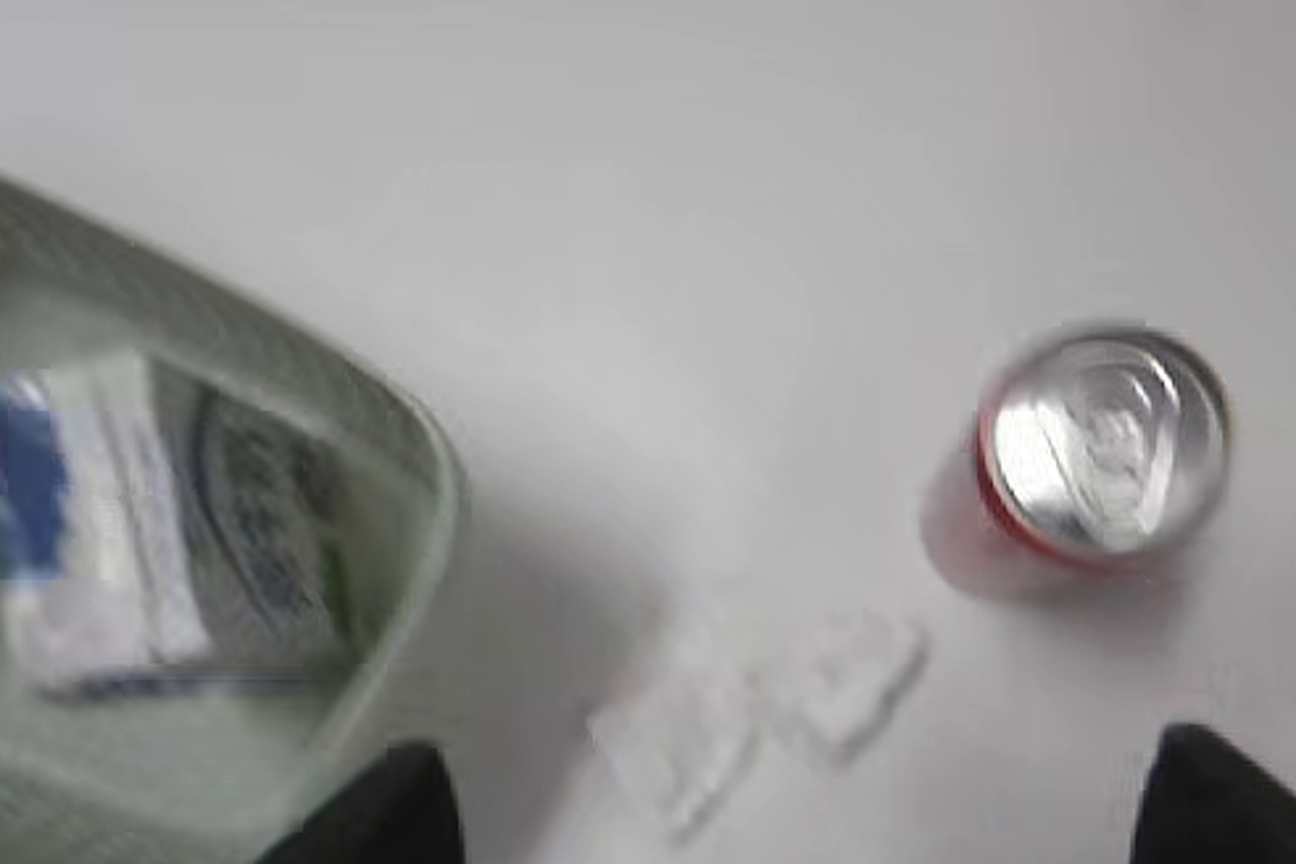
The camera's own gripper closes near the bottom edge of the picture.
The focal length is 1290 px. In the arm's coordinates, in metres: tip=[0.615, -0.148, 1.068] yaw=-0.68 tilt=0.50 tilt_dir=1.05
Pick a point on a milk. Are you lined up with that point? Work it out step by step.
Milk: at (151, 533)
Spot straight below the gripper: (864, 717)
Offset right in the image: about -0.163 m
Offset up in the image: about 0.048 m
Image right, in the arm's axes = (cos(yaw), sin(yaw)) = (cos(-0.68), sin(-0.68)) = (0.778, -0.629)
Image up, in the arm's axes = (-sin(yaw), cos(yaw)) = (0.629, 0.778)
Move = offset right * image right + offset up * image up = -0.163 * (0.778, -0.629) + 0.048 * (0.629, 0.778) = (-0.097, 0.140) m
New position = tip + move = (0.615, -0.148) + (-0.097, 0.140) = (0.518, -0.008) m
Distance to move = sqrt((-0.097)^2 + 0.140^2) = 0.170 m
Lined up (within 0.02 m)? 0.170 >= 0.02, so no
